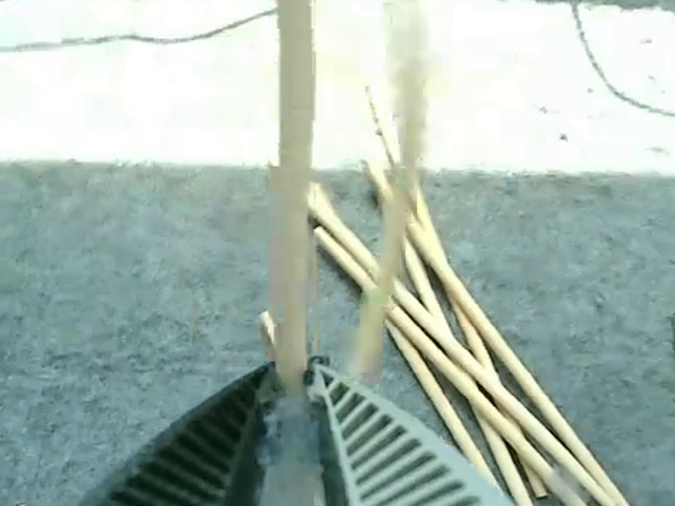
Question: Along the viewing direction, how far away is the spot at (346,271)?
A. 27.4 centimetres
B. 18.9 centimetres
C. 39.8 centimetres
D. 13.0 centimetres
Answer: A. 27.4 centimetres

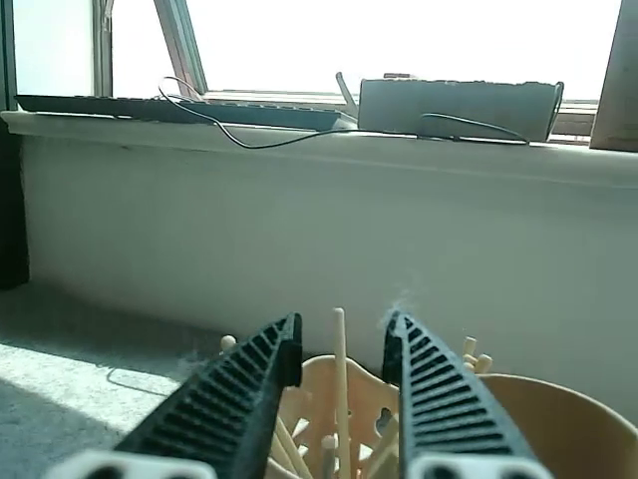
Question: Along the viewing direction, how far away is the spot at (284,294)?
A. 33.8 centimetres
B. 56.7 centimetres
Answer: B. 56.7 centimetres

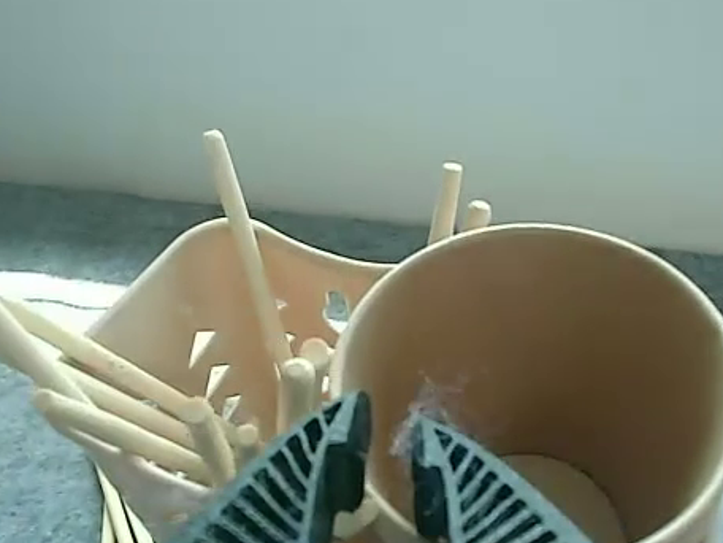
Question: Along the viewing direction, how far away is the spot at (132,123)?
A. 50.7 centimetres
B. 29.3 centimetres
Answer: A. 50.7 centimetres

